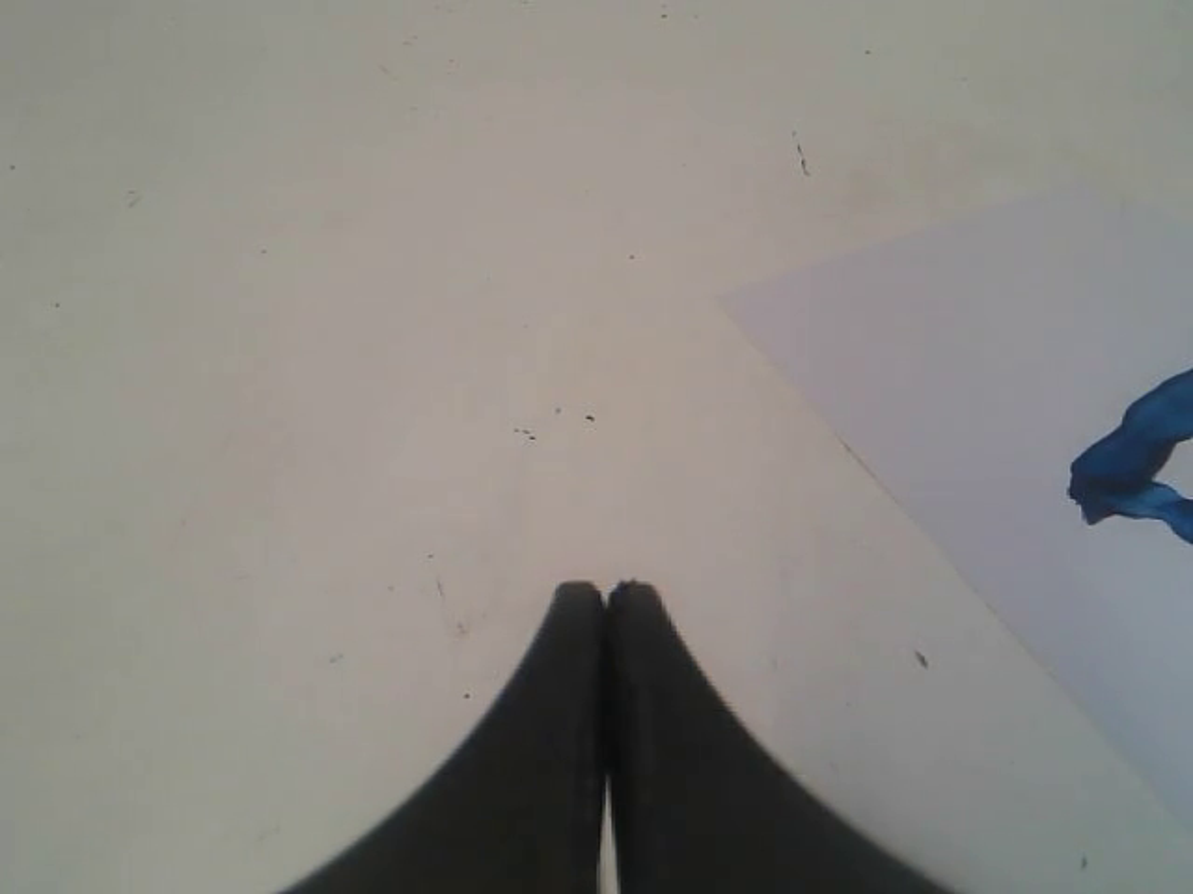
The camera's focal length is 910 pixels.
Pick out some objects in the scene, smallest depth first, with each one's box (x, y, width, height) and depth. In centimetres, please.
blue cloth: [1068, 369, 125, 175], 30.3 cm
white paper sheet: [727, 192, 466, 633], 34.5 cm

